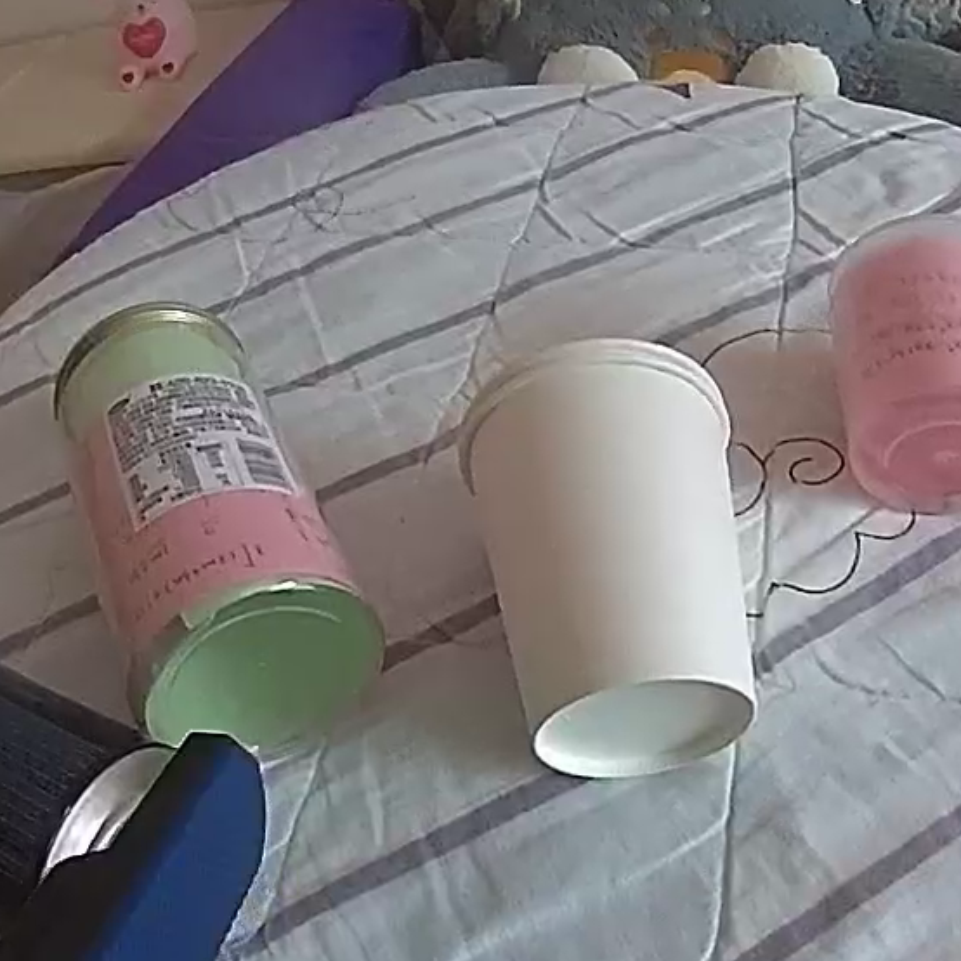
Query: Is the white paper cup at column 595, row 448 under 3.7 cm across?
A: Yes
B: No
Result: B
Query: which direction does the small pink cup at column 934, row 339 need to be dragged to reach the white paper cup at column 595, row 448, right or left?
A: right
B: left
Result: B
